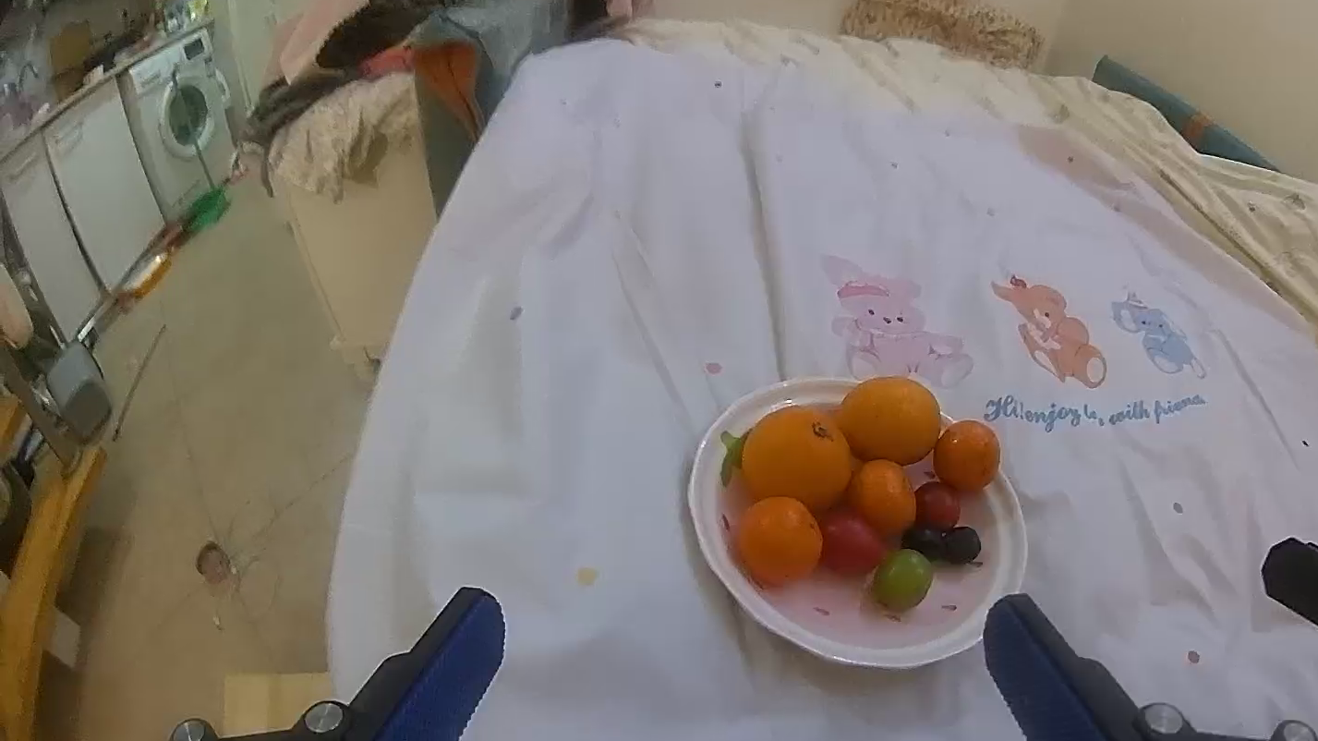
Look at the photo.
Prompt: Which of the smaller tangerine at 879,492 or the pink bunny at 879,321 could a straight wire from the camera reach using the shorter length?
Response: The smaller tangerine.

Prompt: Which direction should the pink bunny be pushed, away from the camera or toward the camera, so it ends up the same distance from the lens as the smaller tangerine at 879,492?
Response: Toward the camera.

Prompt: To keep the pink bunny in the shot while discarding one half, left or right, which half goes?
Response: Left.

